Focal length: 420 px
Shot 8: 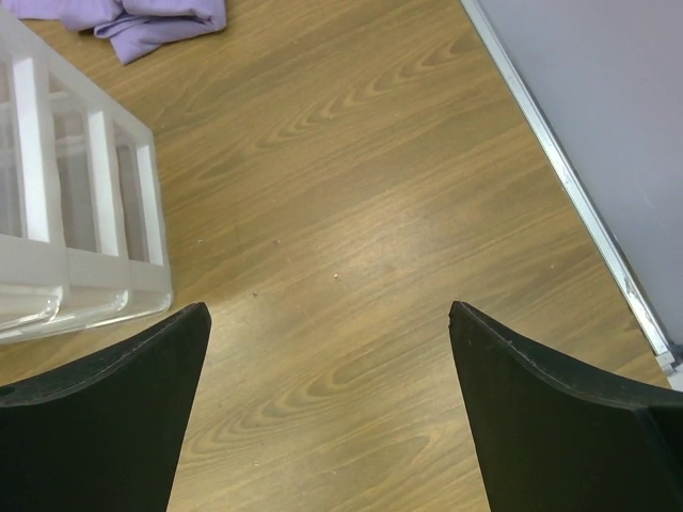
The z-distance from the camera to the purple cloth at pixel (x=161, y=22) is 371 millimeters.
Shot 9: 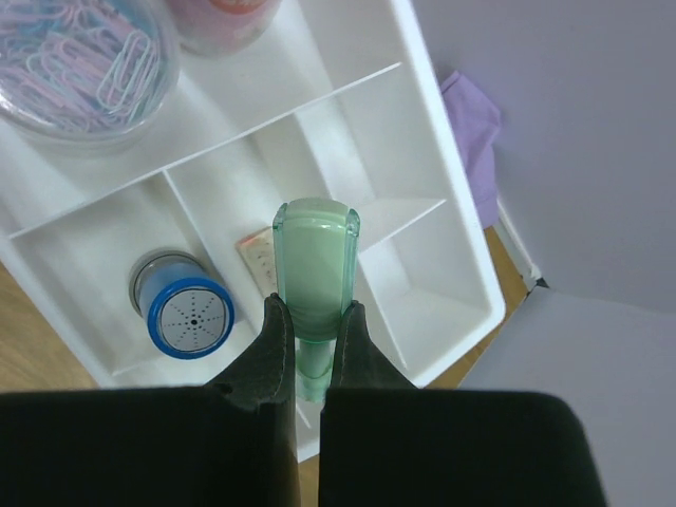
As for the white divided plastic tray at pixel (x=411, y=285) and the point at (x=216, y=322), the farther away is the white divided plastic tray at pixel (x=411, y=285).
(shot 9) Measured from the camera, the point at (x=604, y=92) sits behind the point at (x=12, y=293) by 56 millimeters.
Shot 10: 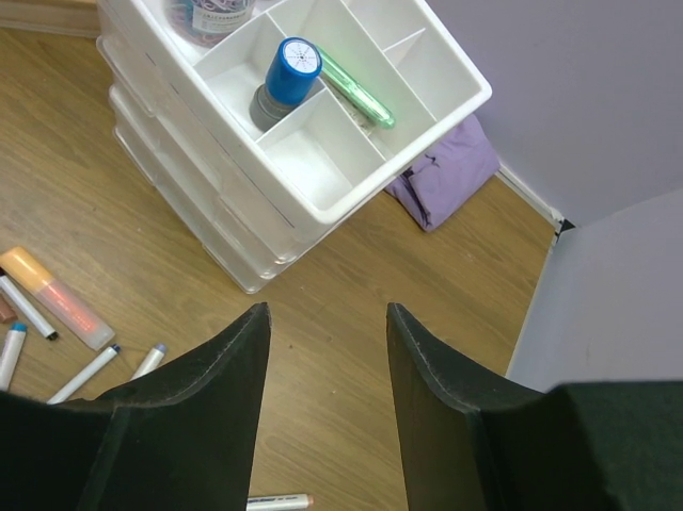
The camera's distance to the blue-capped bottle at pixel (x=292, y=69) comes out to 240 millimeters.
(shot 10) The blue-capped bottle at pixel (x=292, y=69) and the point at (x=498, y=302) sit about 478 millimeters from each other.
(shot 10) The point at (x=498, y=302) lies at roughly 607 millimeters from the camera.
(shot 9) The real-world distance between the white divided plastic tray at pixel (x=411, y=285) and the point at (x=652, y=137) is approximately 312 millimeters.
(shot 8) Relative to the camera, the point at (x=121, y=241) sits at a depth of 293 millimeters.
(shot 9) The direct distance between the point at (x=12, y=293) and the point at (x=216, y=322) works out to 287 millimeters.
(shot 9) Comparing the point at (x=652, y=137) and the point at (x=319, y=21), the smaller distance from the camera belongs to the point at (x=319, y=21).
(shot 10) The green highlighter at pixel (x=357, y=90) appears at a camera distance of 303 millimeters.
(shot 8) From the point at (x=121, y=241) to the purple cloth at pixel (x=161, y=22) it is 215 millimeters.
